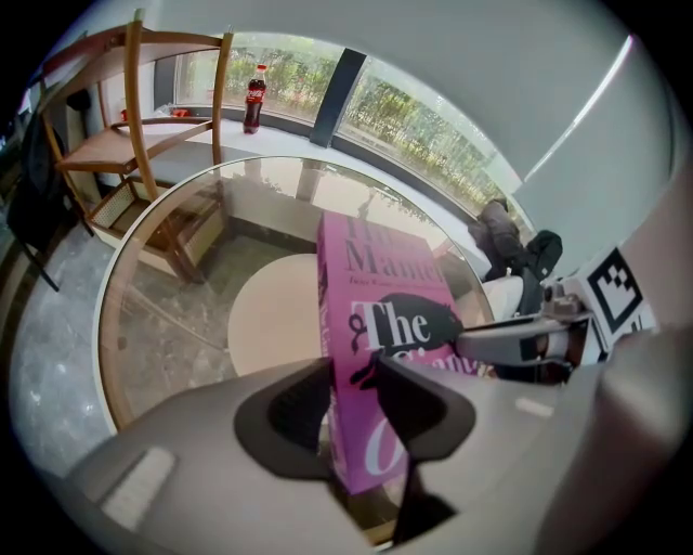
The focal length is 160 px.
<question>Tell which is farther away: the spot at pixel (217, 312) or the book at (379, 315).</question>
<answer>spot at pixel (217, 312)</answer>
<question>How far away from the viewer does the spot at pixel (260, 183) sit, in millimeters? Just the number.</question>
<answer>262</answer>
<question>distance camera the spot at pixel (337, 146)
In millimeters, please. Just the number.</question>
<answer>558</answer>
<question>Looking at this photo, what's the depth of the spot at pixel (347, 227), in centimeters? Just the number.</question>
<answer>14.7</answer>
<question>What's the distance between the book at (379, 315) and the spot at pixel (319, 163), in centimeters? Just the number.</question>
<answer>34.3</answer>
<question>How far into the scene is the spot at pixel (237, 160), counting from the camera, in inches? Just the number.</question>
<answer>7.9</answer>
